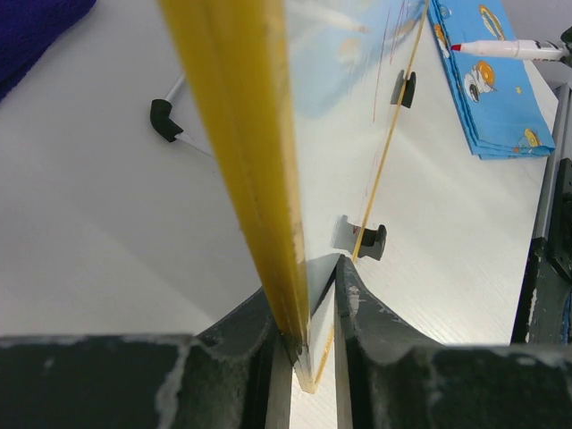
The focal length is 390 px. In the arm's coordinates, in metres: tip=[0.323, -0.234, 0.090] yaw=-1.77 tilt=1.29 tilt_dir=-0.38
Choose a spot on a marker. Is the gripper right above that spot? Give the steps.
Marker: pixel (520, 49)
Spot straight below the gripper: (229, 295)
Offset right in the image ≈ 0.103 m
Offset up in the image ≈ 0.119 m
Image right, in the arm's axes = (cos(yaw), sin(yaw)) = (cos(-1.77), sin(-1.77)) = (-0.198, -0.980)
Image up, in the arm's axes = (-sin(yaw), cos(yaw)) = (0.980, -0.198)
Move = offset right × image right + offset up × image up = 0.103 × (-0.198, -0.980) + 0.119 × (0.980, -0.198) = (0.096, -0.125) m
New position = tip + move = (0.323, -0.234) + (0.096, -0.125) = (0.419, -0.359) m
Distance to move = √(0.096² + (-0.125)²) = 0.158 m
Lined up (within 0.02 m)? 0.158 ≥ 0.02, so no
